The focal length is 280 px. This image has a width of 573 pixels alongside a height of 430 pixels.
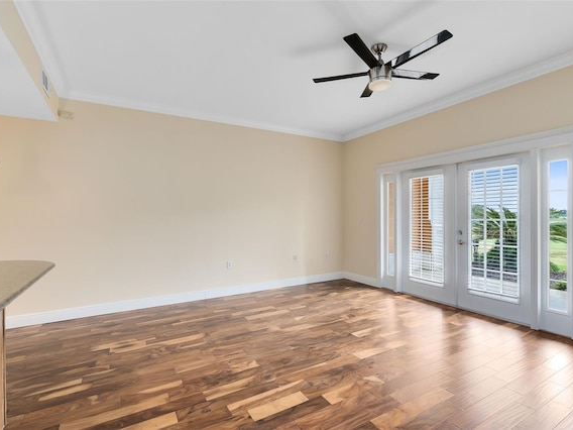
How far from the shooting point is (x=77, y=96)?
12.3ft

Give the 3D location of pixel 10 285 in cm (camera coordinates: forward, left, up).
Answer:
(147, 141, -36)

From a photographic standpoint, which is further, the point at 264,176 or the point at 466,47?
the point at 264,176

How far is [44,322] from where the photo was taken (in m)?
3.55

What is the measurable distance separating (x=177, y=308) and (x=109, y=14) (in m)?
3.45

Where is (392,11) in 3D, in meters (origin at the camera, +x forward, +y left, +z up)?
(2.28, -0.87, 1.66)

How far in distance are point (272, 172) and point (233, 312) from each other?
8.28 feet

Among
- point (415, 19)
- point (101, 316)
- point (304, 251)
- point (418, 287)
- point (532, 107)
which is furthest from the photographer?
point (304, 251)

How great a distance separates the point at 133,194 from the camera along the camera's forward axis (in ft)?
13.3

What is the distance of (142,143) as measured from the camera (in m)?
4.12

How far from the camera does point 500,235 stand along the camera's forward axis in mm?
3486

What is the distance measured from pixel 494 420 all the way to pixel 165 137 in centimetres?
472

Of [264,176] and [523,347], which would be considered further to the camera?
[264,176]

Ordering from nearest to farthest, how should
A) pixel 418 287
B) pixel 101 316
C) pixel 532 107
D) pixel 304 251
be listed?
1. pixel 532 107
2. pixel 101 316
3. pixel 418 287
4. pixel 304 251

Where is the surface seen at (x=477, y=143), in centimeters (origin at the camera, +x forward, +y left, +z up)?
(365, -253, 94)

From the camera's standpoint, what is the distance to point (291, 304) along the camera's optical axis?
4.20 meters

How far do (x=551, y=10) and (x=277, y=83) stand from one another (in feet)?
8.52

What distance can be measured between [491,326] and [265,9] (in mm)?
4058

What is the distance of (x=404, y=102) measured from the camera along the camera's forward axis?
4.06m

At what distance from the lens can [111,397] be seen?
2.10 m

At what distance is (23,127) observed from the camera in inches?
138

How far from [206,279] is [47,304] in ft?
6.39
